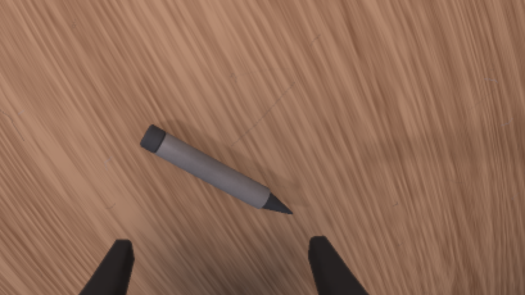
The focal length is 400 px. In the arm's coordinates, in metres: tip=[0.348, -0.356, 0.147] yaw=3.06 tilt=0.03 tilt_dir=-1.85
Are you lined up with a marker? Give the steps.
Marker: at (211, 169)
Going straight down, the gripper lands at: (219, 173)
Offset right in the picture ≈ -0.004 m
Offset up in the picture ≈ 0.003 m
Picture right, in the arm's axes = (cos(yaw), sin(yaw)) = (cos(3.06), sin(3.06)) = (-0.997, 0.082)
Picture up, in the arm's axes = (-sin(yaw), cos(yaw)) = (-0.082, -0.997)
Move = offset right × picture right + offset up × picture up = -0.004 × (-0.997, 0.082) + 0.003 × (-0.082, -0.997) = (0.004, -0.003) m
New position = tip + move = (0.348, -0.356) + (0.004, -0.003) = (0.352, -0.359) m
Distance to move = √(0.004² + (-0.003)²) = 0.005 m
Lined up (within 0.02 m)? 0.005 < 0.02, so yes
